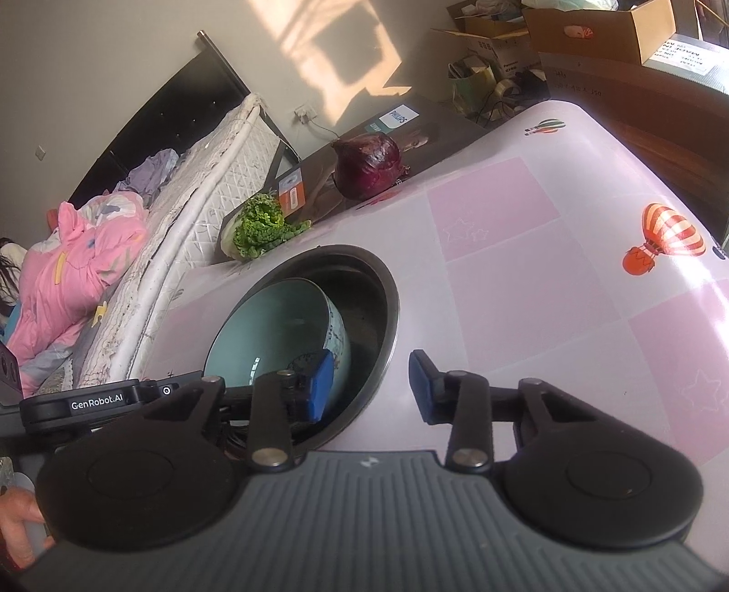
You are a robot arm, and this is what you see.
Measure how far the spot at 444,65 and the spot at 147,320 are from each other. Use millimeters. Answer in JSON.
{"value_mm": 1583}
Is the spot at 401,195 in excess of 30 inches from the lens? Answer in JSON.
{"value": false}
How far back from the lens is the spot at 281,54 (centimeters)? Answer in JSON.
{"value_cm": 131.3}
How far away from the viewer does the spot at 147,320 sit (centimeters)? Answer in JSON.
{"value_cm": 55.2}
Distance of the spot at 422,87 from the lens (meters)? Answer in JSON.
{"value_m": 1.461}
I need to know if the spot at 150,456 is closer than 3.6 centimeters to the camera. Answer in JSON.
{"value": false}
